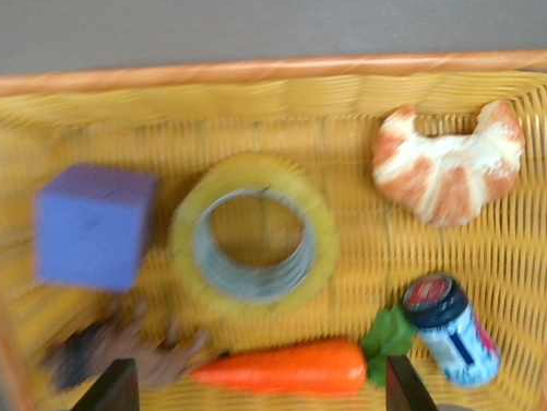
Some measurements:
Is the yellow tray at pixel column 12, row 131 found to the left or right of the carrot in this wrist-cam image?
left

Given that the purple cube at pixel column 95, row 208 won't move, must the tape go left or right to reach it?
left

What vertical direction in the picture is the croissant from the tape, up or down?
up

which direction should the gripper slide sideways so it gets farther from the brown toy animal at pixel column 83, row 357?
right

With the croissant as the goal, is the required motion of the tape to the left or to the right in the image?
right

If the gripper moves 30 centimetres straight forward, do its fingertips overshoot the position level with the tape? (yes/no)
Yes.

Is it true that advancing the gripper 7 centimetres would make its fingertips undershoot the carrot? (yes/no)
Yes.

